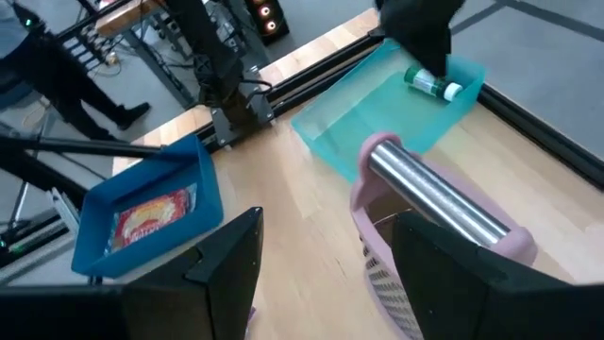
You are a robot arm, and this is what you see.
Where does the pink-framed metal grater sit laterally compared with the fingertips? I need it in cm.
5.3 centimeters right.
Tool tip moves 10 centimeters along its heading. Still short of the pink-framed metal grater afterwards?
No.
